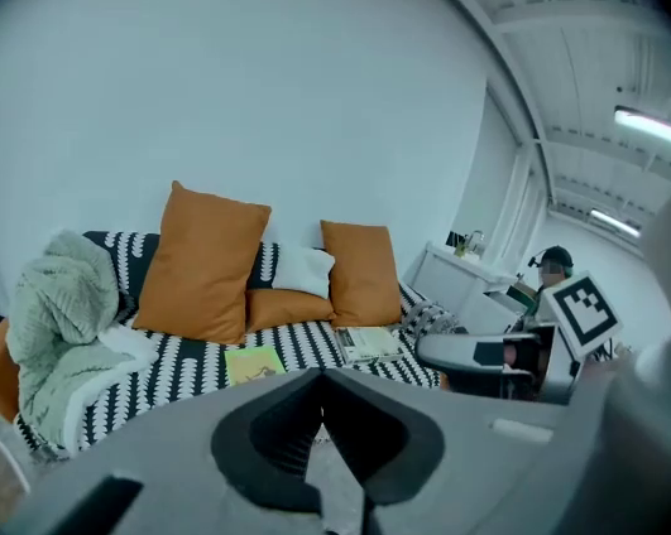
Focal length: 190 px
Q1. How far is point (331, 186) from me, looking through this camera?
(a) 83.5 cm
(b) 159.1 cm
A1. a

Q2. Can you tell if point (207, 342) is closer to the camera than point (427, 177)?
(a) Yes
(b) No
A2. a

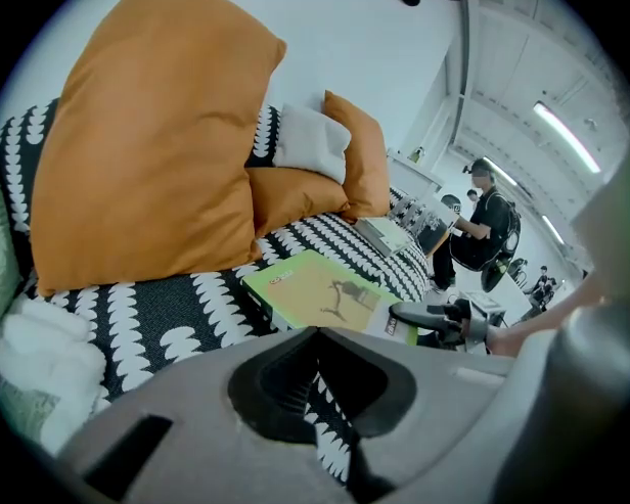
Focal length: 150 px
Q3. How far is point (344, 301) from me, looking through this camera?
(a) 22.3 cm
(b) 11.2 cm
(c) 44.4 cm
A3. a

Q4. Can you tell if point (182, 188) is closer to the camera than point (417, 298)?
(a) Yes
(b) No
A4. a

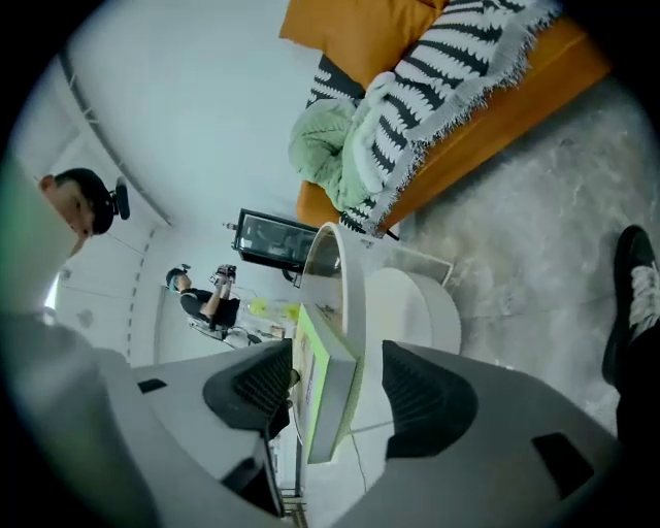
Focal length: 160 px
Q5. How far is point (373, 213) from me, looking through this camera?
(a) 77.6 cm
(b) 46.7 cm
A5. b

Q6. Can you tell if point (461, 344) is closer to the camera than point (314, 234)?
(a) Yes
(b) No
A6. a

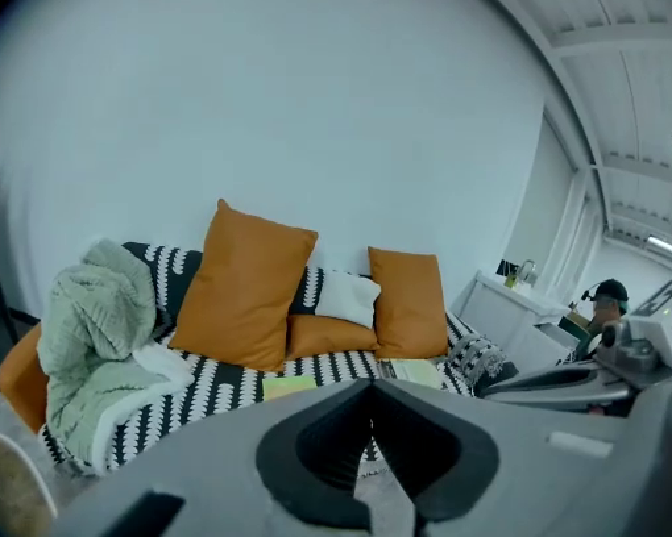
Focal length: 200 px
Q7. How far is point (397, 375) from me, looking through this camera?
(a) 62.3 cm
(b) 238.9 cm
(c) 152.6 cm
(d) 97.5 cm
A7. a

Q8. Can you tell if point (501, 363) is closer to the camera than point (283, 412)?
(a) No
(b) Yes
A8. a

